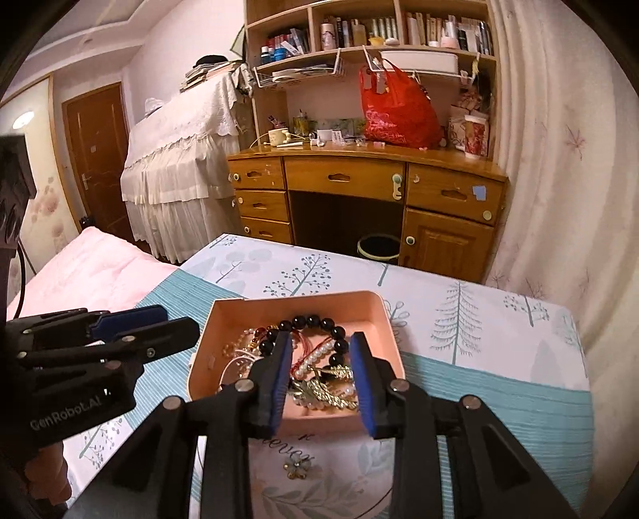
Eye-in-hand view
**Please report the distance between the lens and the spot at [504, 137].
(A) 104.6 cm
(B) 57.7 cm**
B

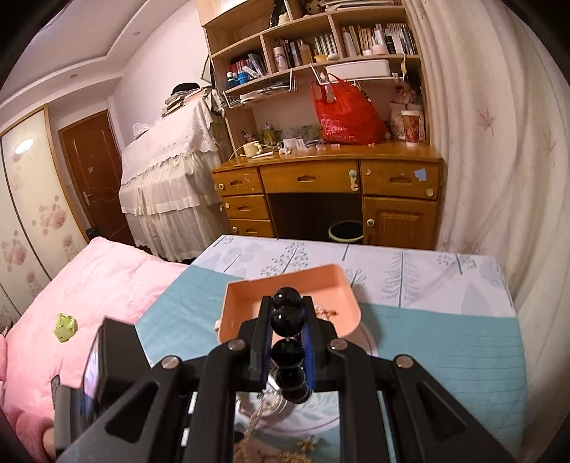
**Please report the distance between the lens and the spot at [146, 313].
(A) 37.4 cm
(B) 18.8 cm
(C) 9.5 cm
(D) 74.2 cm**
A

